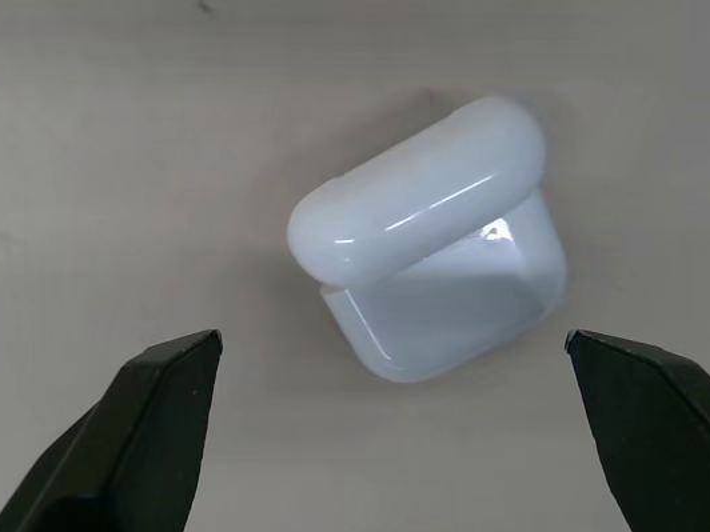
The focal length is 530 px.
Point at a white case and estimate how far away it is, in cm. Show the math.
Pixel: (431, 262)
Edges: (331, 309), (539, 194)
Apparent size = sqrt((539 - 331)^2 + (309 - 194)^2) = 238 px
Physical size: about 4.6 cm
Distance from the camera = focal length * physical size / apparent size = 530 * 4.6 / 238 = 10.2 cm
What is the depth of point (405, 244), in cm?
9.2
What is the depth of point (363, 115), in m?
0.108
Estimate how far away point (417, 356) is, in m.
0.107
